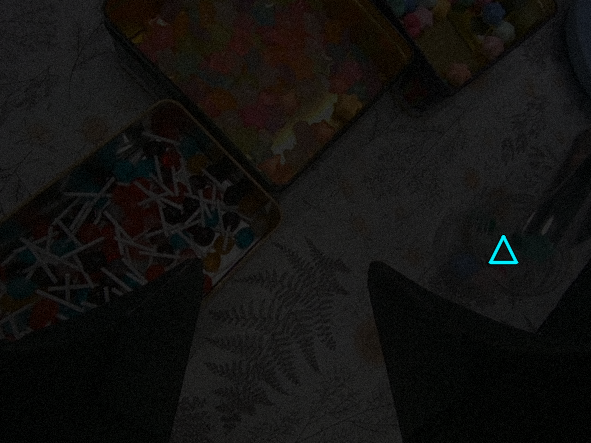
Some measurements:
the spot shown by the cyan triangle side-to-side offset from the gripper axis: Right 6.8 in.
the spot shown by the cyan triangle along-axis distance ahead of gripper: 3.4 in.
